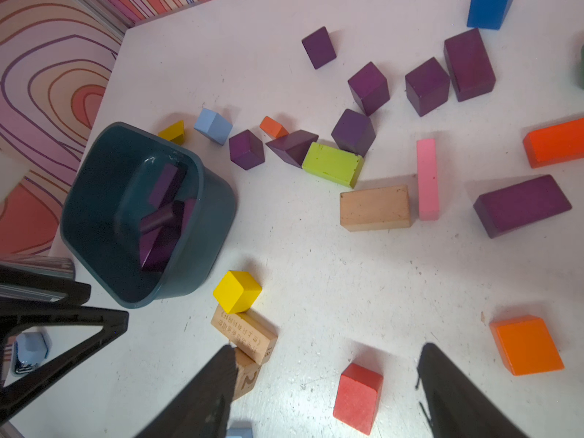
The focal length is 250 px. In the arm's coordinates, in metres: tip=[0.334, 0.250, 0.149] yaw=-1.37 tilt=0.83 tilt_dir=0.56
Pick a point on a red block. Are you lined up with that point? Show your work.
Red block: at (359, 382)
Where the gripper would land, going straight down: (384, 326)
Gap right in the image ~ -0.017 m
Gap up in the image ~ -0.036 m
Image right, in the arm's axes = (cos(yaw), sin(yaw)) = (cos(-1.37), sin(-1.37)) = (0.199, -0.980)
Image up, in the arm's axes = (-sin(yaw), cos(yaw)) = (0.980, 0.199)
Move = gap right * image right + gap up * image up = -0.017 * (0.199, -0.980) + (-0.036) * (0.980, 0.199) = (-0.039, 0.009) m
New position = tip + move = (0.334, 0.250) + (-0.039, 0.009) = (0.295, 0.259) m
Distance to move = sqrt((-0.039)**2 + 0.009**2) = 0.040 m
Lined up (within 0.02 m)? 0.040 >= 0.02, so no
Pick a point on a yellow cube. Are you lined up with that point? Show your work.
Yellow cube: at (238, 291)
Where the gripper would land, going straight down: (384, 326)
Gap right in the image ~ -0.140 m
Gap up in the image ~ 0.028 m
Image right, in the arm's axes = (cos(yaw), sin(yaw)) = (cos(-1.37), sin(-1.37)) = (0.199, -0.980)
Image up, in the arm's axes = (-sin(yaw), cos(yaw)) = (0.980, 0.199)
Move = gap right * image right + gap up * image up = -0.140 * (0.199, -0.980) + 0.028 * (0.980, 0.199) = (0.000, 0.143) m
New position = tip + move = (0.334, 0.250) + (0.000, 0.143) = (0.334, 0.393) m
Distance to move = sqrt(0.000**2 + 0.143**2) = 0.143 m
Lined up (within 0.02 m)? 0.143 >= 0.02, so no
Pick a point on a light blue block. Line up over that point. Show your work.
Light blue block: at (213, 126)
Where the gripper would land, going straight down: (384, 326)
Gap right in the image ~ -0.206 m
Gap up in the image ~ 0.225 m
Image right, in the arm's axes = (cos(yaw), sin(yaw)) = (cos(-1.37), sin(-1.37)) = (0.199, -0.980)
Image up, in the arm's axes = (-sin(yaw), cos(yaw)) = (0.980, 0.199)
Move = gap right * image right + gap up * image up = -0.206 * (0.199, -0.980) + 0.225 * (0.980, 0.199) = (0.180, 0.247) m
New position = tip + move = (0.334, 0.250) + (0.180, 0.247) = (0.514, 0.497) m
Distance to move = sqrt(0.180**2 + 0.247**2) = 0.306 m
Lined up to begin with (within 0.02 m)? 0.306 >= 0.02, so no
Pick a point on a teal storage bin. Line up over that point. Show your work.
Teal storage bin: at (106, 206)
Where the gripper would land, going straight down: (384, 326)
Gap right in the image ~ -0.410 m
Gap up in the image ~ 0.146 m
Image right, in the arm's axes = (cos(yaw), sin(yaw)) = (cos(-1.37), sin(-1.37)) = (0.199, -0.980)
Image up, in the arm's axes = (-sin(yaw), cos(yaw)) = (0.980, 0.199)
Move = gap right * image right + gap up * image up = -0.410 * (0.199, -0.980) + 0.146 * (0.980, 0.199) = (0.061, 0.431) m
New position = tip + move = (0.334, 0.250) + (0.061, 0.431) = (0.395, 0.681) m
Distance to move = sqrt(0.061**2 + 0.431**2) = 0.435 m
Lined up to begin with (within 0.02 m)? 0.435 >= 0.02, so no
